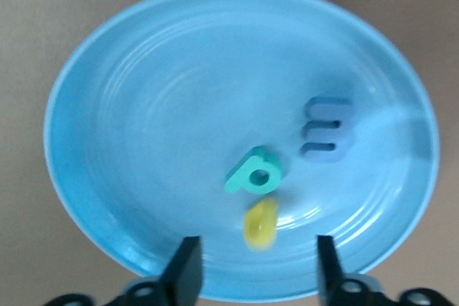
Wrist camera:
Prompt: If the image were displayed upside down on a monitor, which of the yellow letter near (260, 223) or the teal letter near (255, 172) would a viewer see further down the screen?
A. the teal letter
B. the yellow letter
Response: A.

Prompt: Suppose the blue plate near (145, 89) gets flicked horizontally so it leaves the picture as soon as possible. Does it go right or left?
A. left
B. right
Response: A.

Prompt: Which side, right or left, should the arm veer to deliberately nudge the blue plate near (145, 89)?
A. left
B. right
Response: A.

